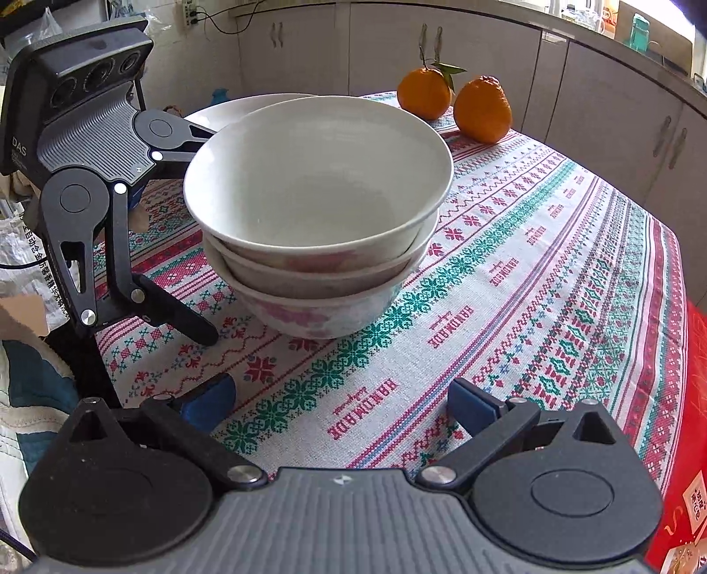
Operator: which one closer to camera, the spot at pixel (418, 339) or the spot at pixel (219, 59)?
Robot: The spot at pixel (418, 339)
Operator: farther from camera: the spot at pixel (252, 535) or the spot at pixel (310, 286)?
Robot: The spot at pixel (310, 286)
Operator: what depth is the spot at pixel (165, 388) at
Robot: About 15.3 centimetres
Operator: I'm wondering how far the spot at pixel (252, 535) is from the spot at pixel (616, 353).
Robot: About 24.1 centimetres
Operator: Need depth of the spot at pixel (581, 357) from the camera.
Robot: About 16.9 centimetres
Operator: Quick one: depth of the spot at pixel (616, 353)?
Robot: About 16.8 centimetres
